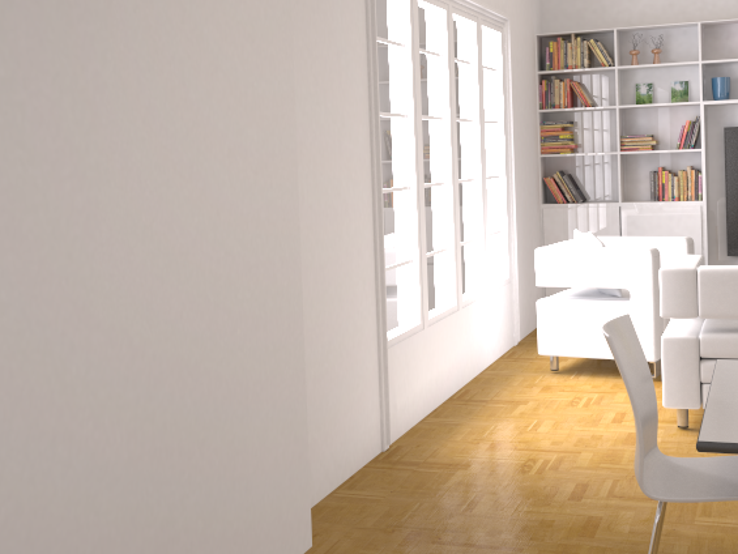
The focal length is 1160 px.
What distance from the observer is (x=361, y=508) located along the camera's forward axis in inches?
195

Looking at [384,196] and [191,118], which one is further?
[384,196]

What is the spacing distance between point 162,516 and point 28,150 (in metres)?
1.21

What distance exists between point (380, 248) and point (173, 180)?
2484 mm

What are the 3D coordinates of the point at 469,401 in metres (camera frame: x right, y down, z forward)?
(0.60, 0.74, 7.02)

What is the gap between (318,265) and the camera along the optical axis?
5061 mm

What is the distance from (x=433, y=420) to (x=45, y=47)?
418 cm

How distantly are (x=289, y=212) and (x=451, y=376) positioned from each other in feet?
10.3

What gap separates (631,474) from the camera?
538cm

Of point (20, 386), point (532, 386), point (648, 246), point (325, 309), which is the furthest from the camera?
point (648, 246)

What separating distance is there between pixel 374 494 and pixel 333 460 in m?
0.24

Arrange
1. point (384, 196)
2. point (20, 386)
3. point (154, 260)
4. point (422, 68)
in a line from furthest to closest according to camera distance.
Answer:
point (422, 68) > point (384, 196) > point (154, 260) > point (20, 386)

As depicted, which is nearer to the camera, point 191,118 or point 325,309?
point 191,118

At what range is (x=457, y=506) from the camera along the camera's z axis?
4.97m

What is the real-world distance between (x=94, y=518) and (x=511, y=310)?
614cm

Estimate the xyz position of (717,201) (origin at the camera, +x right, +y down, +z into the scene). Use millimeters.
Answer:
(2920, -638, 9894)

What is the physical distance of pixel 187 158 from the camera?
11.5 ft

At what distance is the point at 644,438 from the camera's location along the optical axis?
12.4 feet

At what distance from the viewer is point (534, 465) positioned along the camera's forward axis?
5573 mm

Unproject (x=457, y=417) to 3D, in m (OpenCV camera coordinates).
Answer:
(0.49, 0.78, 6.62)

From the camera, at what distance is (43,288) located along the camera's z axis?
9.19 ft

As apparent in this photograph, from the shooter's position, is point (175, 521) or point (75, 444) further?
point (175, 521)

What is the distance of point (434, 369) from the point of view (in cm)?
684
